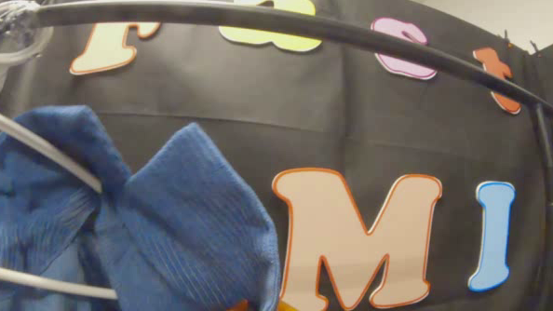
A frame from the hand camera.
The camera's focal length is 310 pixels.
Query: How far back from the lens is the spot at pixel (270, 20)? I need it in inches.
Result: 6.2 in
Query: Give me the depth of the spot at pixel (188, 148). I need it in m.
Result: 0.130 m
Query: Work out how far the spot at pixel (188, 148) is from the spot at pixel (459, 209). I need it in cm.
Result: 59.2 cm
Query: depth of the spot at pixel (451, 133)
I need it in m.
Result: 0.604 m
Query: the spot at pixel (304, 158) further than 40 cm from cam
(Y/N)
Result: Y
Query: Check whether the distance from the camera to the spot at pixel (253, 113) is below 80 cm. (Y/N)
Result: Y
